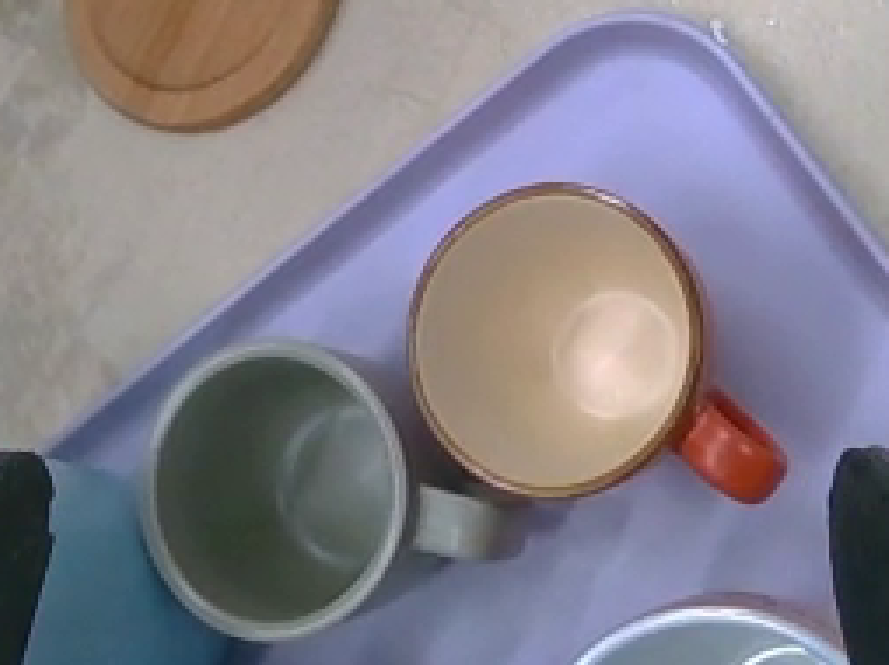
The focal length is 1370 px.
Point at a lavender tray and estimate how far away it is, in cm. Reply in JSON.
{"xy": [845, 369], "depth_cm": 31.2}
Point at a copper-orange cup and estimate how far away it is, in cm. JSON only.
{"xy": [561, 337], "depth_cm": 32.7}
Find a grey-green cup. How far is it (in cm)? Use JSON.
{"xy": [278, 495], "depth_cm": 34.6}
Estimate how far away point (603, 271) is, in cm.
31.0
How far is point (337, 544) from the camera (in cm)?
34.2
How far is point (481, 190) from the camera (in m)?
0.350
